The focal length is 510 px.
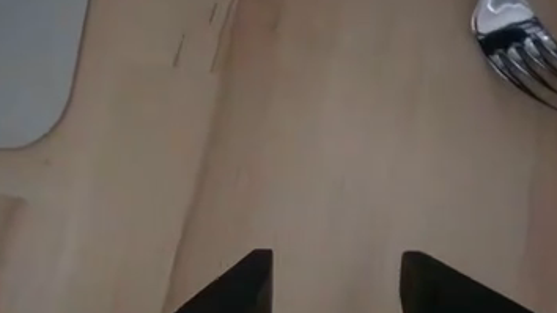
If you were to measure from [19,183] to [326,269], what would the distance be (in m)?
0.132

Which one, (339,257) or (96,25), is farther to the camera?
(96,25)

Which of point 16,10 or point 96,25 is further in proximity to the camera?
point 96,25

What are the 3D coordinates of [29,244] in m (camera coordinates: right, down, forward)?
(-0.100, 0.036, 0.206)

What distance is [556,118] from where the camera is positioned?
18.6 cm

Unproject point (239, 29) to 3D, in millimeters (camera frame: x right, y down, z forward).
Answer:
(-16, -53, 219)

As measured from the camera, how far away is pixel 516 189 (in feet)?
0.594

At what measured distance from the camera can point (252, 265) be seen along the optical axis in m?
0.096

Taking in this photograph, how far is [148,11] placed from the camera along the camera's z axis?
228mm

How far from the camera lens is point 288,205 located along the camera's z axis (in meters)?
0.193

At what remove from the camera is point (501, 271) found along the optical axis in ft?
0.570

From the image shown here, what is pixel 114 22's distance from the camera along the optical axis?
0.230 meters

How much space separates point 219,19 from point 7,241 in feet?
0.414

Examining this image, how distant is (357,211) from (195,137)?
0.071 meters

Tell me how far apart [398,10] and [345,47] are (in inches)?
1.06

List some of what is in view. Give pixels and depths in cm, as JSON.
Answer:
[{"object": "fork", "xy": [523, 35], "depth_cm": 19.5}]

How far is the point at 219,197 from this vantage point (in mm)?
199

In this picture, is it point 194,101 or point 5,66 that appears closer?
point 5,66
